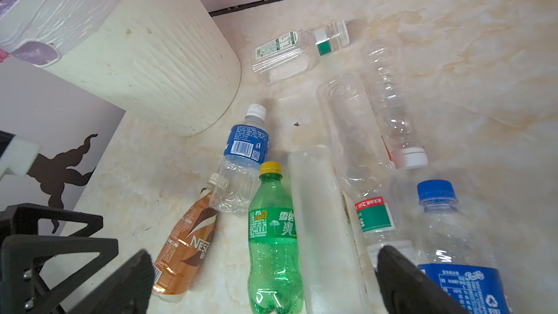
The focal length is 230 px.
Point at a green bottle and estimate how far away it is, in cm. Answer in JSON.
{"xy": [274, 278], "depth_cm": 24.3}
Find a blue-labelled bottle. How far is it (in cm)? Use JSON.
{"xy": [453, 249], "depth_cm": 19.6}
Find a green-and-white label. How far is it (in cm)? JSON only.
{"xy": [270, 222], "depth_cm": 26.6}
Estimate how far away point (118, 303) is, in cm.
7.4
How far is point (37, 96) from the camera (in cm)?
55.7
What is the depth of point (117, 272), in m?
0.079
